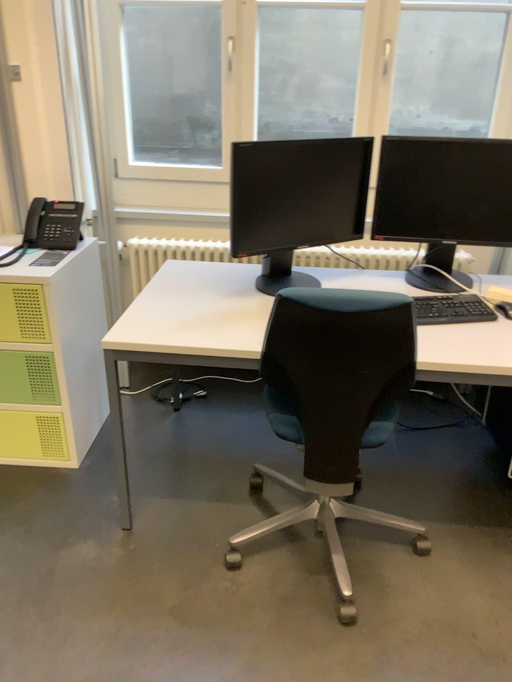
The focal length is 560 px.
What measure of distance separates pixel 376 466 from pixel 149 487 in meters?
0.91

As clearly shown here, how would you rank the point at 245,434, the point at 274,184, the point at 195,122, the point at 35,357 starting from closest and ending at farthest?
1. the point at 274,184
2. the point at 35,357
3. the point at 245,434
4. the point at 195,122

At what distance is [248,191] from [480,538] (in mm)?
1415

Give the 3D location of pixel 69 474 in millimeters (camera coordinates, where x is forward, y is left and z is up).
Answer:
(2215, 728, -552)

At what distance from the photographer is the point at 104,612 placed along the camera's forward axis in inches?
65.2

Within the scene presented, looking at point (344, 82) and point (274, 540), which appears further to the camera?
point (344, 82)

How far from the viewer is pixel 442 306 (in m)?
1.88

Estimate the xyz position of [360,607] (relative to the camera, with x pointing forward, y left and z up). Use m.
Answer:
(1.68, -0.31, -0.82)

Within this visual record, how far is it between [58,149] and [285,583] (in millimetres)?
1869

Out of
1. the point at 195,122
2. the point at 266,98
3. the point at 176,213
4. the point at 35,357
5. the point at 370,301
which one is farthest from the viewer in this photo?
the point at 195,122

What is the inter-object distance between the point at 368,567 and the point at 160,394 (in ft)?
4.33

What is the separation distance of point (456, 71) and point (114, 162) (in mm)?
2839

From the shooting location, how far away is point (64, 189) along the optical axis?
237 cm

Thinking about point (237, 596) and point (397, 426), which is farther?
point (397, 426)

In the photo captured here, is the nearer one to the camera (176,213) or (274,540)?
(274,540)

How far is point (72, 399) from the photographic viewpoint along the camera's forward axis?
219 cm

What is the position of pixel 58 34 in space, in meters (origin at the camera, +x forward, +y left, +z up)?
(2.23, 0.78, 1.18)

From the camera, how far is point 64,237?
2188 mm

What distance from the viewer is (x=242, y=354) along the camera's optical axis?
5.34 ft

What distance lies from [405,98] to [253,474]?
3395 mm

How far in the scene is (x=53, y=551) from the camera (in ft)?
6.11

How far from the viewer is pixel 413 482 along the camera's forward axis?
221 cm

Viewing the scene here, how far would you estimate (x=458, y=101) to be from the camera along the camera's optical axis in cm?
430
